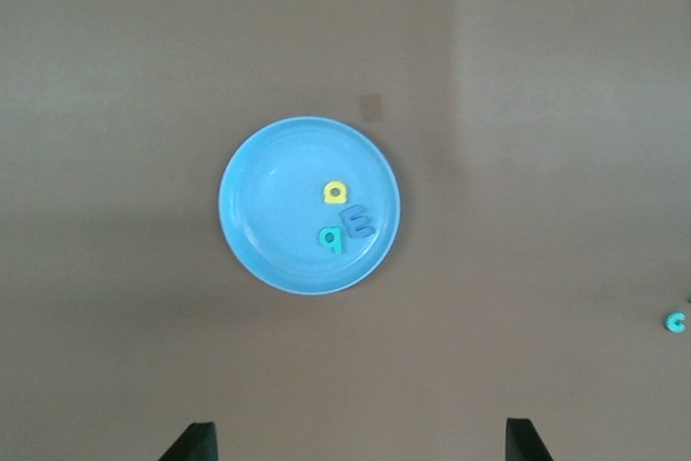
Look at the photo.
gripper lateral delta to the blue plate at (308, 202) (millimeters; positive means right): -88
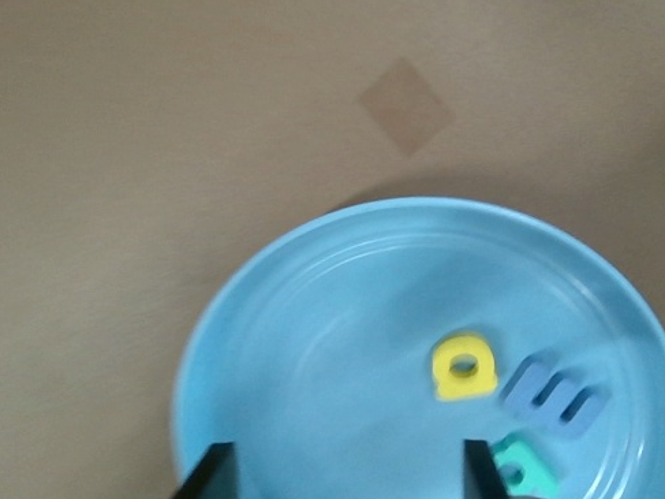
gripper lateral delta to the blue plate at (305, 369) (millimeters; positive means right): -22
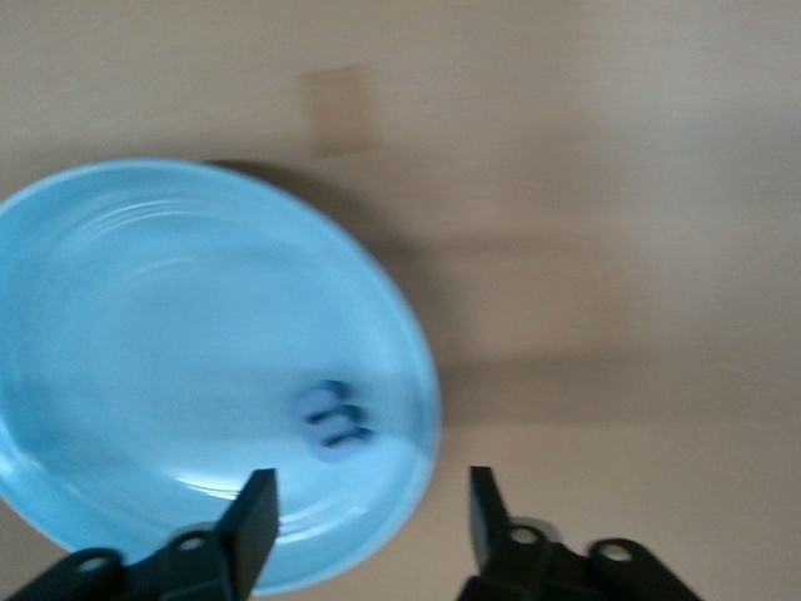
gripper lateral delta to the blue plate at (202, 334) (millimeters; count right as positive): -74
